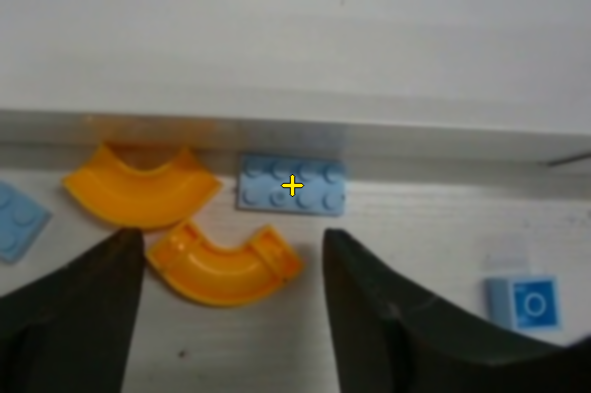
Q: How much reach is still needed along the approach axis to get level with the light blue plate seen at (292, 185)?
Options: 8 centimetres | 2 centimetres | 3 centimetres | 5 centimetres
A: 2 centimetres
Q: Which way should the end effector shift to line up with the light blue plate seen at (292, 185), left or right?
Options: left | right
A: right
